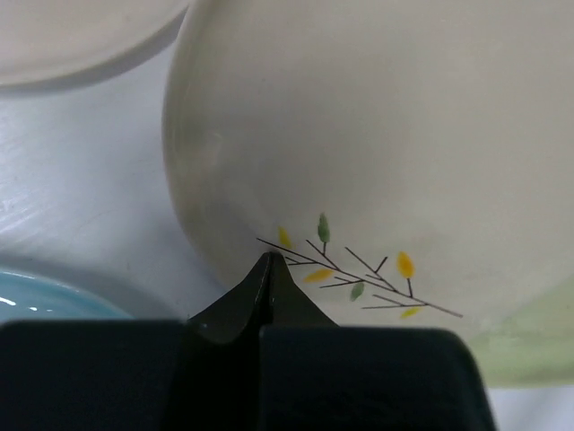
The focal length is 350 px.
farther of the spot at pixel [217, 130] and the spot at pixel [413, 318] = the spot at pixel [413, 318]
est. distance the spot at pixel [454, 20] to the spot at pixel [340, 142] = 8 cm
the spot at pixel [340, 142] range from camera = 16 cm
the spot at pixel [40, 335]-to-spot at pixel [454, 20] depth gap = 13 cm
